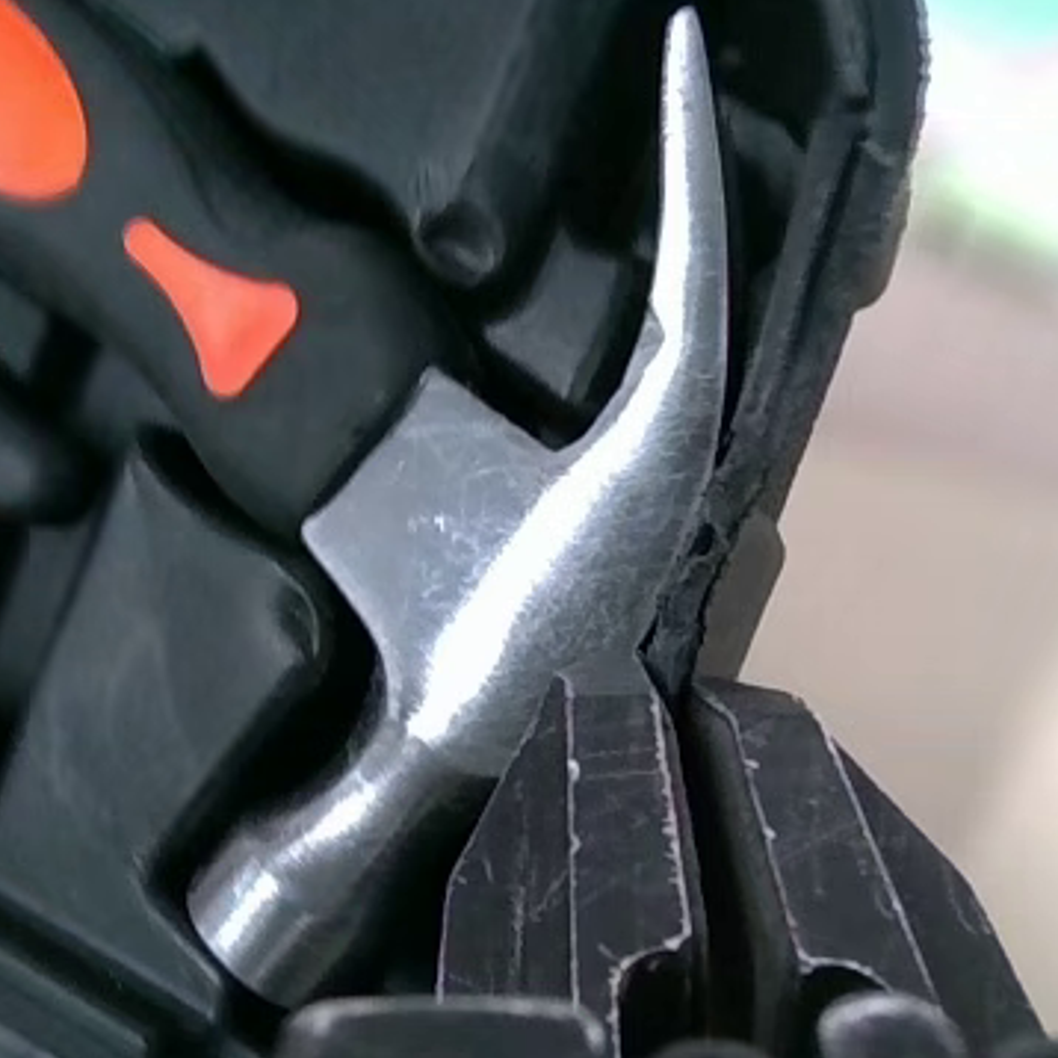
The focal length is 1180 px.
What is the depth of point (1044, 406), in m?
0.226
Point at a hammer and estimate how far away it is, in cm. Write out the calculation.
Pixel: (512, 601)
Opposite edges: (385, 439), (646, 627)
Span in pixels = √((646 - 385)² + (627 - 439)²) = 322 px
Physical span ≈ 3.1 cm
Depth = focal length · physical span / span in pixels = 1180 · 3.1 / 322 = 11.4 cm
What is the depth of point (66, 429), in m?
0.128
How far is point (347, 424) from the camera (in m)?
0.113
